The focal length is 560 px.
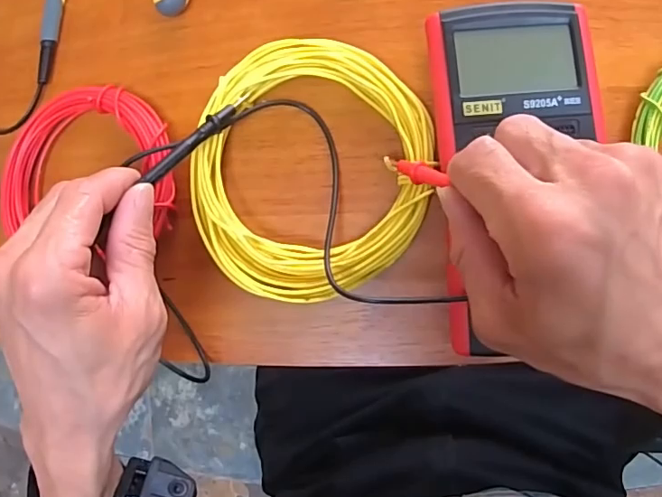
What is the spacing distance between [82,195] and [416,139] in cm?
16.8

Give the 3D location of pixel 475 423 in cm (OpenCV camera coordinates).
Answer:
(12.4, 15.5, 45.5)

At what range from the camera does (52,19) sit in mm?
329

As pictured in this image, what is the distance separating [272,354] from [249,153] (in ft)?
0.386

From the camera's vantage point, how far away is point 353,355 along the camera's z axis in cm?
31.5

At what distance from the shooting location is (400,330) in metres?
0.311

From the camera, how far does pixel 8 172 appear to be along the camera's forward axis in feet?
1.083

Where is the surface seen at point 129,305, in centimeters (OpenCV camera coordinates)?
(-8.8, 2.6, 23.1)

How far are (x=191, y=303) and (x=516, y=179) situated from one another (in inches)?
8.36

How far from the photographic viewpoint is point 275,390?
1.705ft

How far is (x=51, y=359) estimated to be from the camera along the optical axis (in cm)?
20.5

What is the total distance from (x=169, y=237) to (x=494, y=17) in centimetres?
22.4

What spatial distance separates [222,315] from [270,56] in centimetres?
15.2

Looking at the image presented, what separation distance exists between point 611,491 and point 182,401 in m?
0.901

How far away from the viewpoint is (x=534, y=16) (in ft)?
0.823

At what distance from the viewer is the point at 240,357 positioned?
1.053 feet

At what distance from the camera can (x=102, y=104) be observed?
315 millimetres

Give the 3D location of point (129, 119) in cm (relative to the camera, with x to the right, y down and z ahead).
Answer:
(-12.2, -7.5, 31.1)
